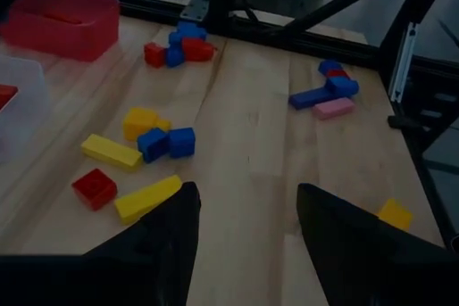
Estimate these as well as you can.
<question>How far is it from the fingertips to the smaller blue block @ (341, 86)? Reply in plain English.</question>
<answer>It measures 44.7 centimetres.</answer>
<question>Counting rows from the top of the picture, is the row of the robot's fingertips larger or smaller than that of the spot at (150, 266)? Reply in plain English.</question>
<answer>The row number is smaller for the robot's fingertips.</answer>
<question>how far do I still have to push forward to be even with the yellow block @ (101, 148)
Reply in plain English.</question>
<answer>About 23.2 centimetres along the axis.</answer>
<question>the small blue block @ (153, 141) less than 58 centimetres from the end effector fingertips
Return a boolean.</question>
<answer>True</answer>
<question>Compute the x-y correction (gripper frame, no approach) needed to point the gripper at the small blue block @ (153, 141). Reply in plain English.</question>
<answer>It's 9.7 centimetres left and 5.5 centimetres down in the gripper's frame.</answer>
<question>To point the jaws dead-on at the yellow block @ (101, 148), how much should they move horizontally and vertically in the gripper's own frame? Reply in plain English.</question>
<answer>The sideways and vertical offset from the gripper's axis to the yellow block @ (101, 148) is 16.2 centimetres left and 6.5 centimetres down.</answer>
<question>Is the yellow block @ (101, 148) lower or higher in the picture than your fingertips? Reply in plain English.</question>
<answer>The yellow block @ (101, 148) is higher in the picture.</answer>
